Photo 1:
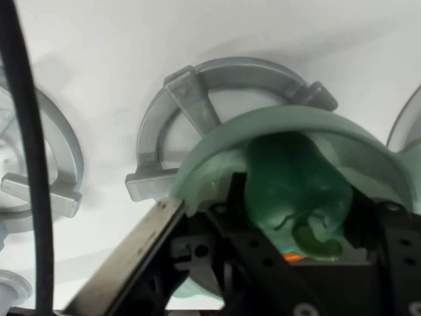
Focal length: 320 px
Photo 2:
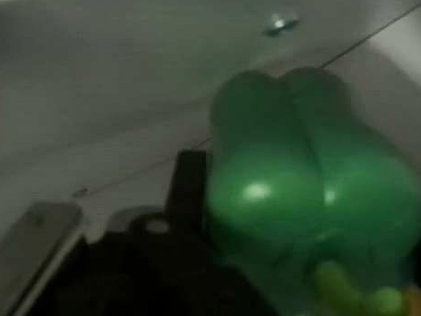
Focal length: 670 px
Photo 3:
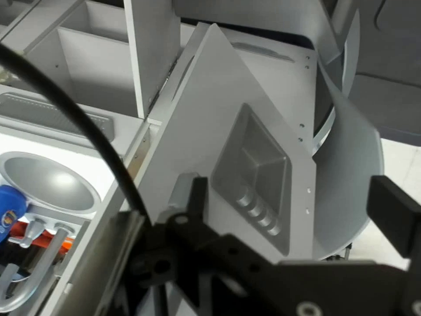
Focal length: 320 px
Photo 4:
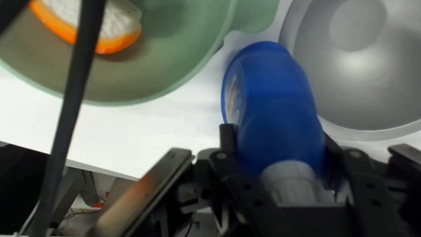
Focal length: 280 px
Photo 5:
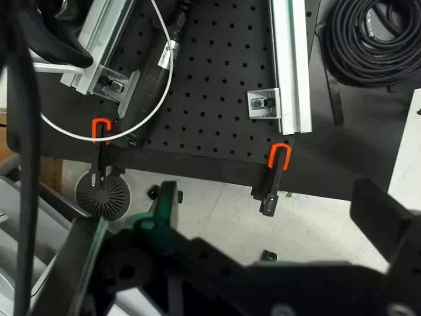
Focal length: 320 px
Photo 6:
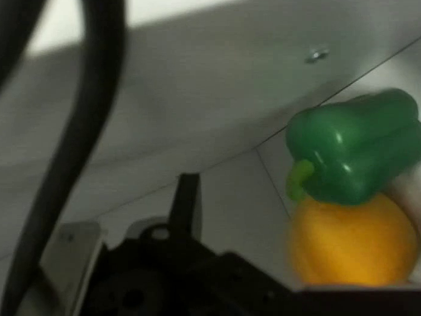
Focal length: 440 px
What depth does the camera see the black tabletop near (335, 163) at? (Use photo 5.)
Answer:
49.2 cm
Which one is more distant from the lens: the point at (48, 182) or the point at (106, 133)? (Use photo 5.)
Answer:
The point at (48, 182)
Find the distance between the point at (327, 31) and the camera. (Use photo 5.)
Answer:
44.1 cm
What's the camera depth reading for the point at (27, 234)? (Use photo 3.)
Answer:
59.3 cm
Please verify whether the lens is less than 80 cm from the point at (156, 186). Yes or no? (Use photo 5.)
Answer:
No
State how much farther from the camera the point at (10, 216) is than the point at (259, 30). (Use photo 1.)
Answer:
6.9 cm
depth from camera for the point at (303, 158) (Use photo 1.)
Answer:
13.3 cm
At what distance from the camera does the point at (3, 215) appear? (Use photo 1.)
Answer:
24.8 cm
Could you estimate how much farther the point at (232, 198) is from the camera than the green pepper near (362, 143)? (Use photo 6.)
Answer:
16.8 cm
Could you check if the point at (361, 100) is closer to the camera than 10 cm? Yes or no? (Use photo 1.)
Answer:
No
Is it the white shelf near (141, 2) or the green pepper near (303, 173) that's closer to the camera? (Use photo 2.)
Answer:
The white shelf
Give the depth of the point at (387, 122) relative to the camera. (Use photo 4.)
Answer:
22.5 cm
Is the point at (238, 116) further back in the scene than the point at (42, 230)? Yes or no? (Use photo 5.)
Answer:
No
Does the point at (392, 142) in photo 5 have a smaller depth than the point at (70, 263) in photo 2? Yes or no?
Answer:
No
